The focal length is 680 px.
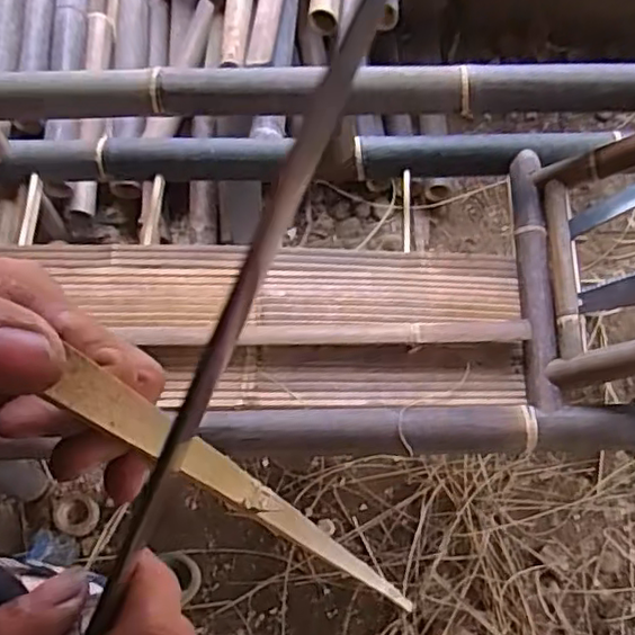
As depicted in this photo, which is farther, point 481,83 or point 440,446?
point 481,83

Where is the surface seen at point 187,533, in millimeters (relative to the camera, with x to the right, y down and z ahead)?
(-246, 419, 1275)

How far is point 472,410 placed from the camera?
3.310ft

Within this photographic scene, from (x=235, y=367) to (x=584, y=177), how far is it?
65.3 cm

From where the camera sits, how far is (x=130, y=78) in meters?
1.153

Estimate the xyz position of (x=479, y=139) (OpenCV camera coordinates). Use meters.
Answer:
(0.293, -0.306, 1.252)

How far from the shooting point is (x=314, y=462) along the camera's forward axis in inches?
51.96

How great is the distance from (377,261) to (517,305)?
0.243 meters

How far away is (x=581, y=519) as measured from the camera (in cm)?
121.5

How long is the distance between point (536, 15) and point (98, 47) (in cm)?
101.1

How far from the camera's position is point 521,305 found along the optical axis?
3.560 feet

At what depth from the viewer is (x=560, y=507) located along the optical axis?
1.232 meters

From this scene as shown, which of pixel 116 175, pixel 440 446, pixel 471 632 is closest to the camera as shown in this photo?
pixel 440 446

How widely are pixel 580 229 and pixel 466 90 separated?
0.925 ft

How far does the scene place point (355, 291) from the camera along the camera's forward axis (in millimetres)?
1129

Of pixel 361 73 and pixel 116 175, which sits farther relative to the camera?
pixel 116 175

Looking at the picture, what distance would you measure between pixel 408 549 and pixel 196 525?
0.408 meters

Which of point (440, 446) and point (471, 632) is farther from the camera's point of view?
point (471, 632)

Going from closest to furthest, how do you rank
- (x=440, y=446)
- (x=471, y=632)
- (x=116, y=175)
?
1. (x=440, y=446)
2. (x=471, y=632)
3. (x=116, y=175)

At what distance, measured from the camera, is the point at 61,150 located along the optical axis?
4.223 ft

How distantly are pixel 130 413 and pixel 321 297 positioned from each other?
2.912 ft

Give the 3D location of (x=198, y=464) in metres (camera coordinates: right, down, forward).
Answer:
(-0.051, 0.065, 0.293)

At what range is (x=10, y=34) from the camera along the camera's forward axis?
1.568 metres
